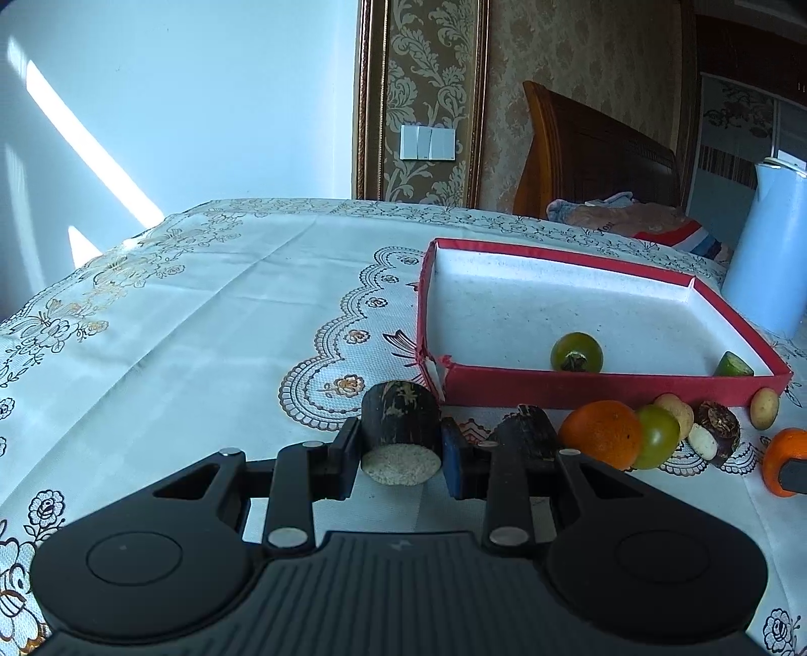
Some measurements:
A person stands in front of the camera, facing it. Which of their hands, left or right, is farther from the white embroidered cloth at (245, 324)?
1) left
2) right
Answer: 1)
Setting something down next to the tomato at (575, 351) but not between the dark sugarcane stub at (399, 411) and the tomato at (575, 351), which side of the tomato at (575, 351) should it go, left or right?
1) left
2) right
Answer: 2)
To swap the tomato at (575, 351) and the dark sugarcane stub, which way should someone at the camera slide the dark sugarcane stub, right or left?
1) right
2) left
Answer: 1)
